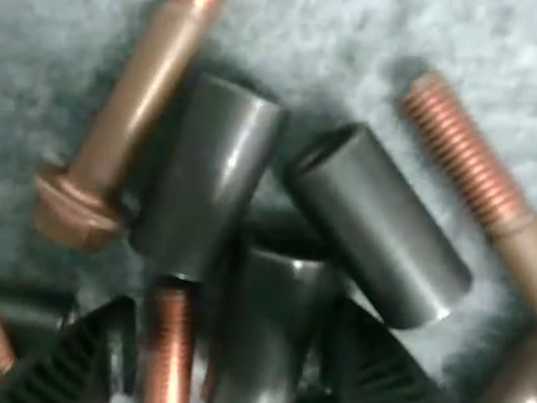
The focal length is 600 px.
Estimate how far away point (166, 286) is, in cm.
12.4
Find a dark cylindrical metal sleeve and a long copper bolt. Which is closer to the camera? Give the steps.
Dark cylindrical metal sleeve: at (346, 184), depth ≈ 9.9 cm
Long copper bolt: at (172, 345), depth ≈ 12.6 cm
Depths: 9.9 < 12.6
Closer to the camera: dark cylindrical metal sleeve
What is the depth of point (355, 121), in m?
0.116
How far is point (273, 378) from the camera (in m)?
0.118
